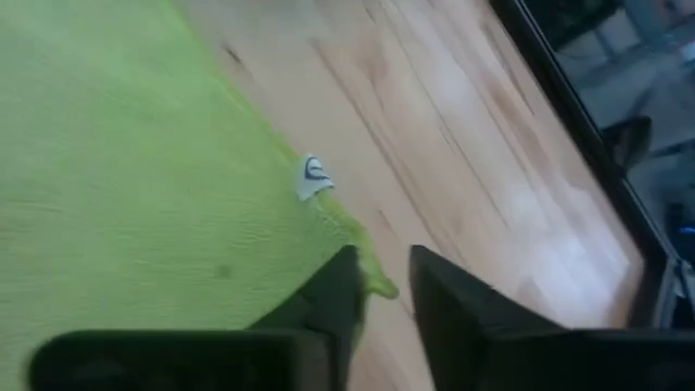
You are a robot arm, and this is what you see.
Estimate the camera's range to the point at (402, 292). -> Somewhere near 194 millimetres.
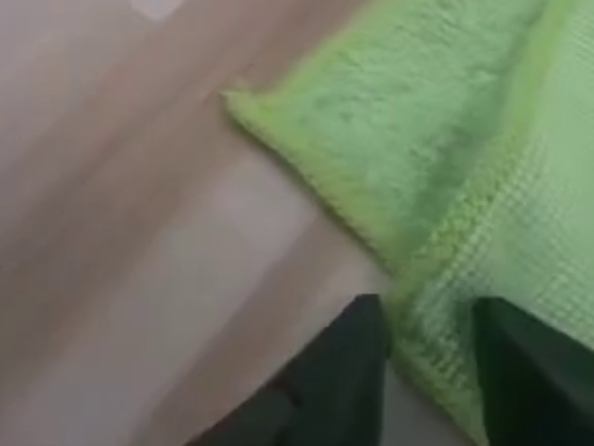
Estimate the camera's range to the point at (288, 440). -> Somewhere near 62 millimetres.
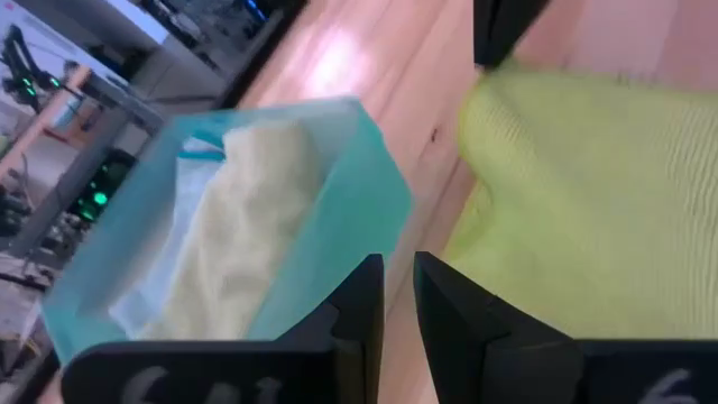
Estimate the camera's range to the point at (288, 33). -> Somewhere near 462 millimetres.
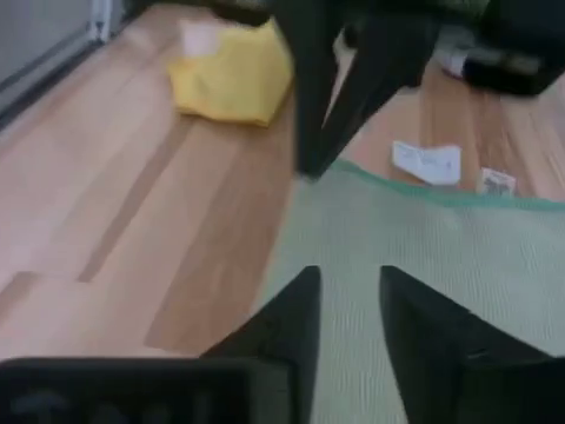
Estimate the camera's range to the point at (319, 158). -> Somewhere near 178 millimetres.
